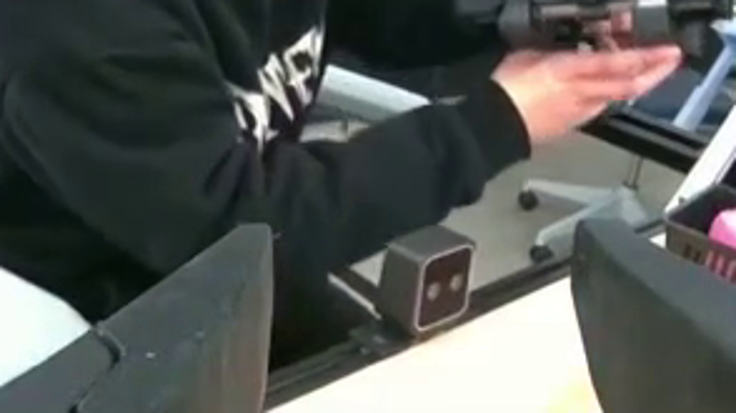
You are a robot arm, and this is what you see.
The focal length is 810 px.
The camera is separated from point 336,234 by 47.0 centimeters.
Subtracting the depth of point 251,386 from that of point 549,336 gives 37.8 centimeters.
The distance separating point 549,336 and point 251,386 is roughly 40.0 centimeters.
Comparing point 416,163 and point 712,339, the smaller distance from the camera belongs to point 712,339.
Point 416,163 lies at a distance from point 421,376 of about 12.8 centimeters.
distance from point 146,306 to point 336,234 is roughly 38.9 centimeters
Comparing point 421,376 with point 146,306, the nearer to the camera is point 146,306.
